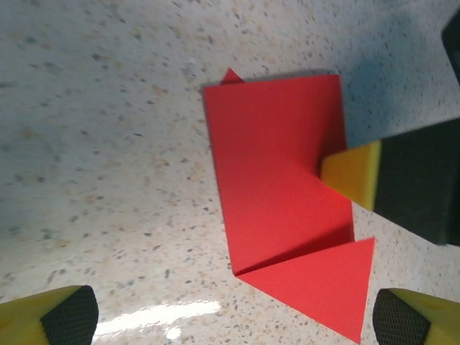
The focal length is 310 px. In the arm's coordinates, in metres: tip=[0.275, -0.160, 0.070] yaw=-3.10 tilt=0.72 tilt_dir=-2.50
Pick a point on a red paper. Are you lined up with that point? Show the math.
Red paper: at (292, 248)
Where the gripper would land, going straight down: (157, 253)
Offset right in the picture ~ 0.087 m
Offset up in the picture ~ -0.012 m
Picture right, in the arm's axes = (cos(yaw), sin(yaw)) = (cos(-3.10), sin(-3.10)) = (-0.999, -0.042)
Picture up, in the arm's axes = (-sin(yaw), cos(yaw)) = (0.042, -0.999)
Move = offset right * picture right + offset up * picture up = 0.087 * (-0.999, -0.042) + (-0.012) * (0.042, -0.999) = (-0.087, 0.008) m
Goal = tip + move = (0.275, -0.160) + (-0.087, 0.008) = (0.188, -0.152) m
Distance to move = sqrt((-0.087)**2 + 0.008**2) = 0.087 m
Lined up (within 0.02 m)? 0.087 >= 0.02, so no
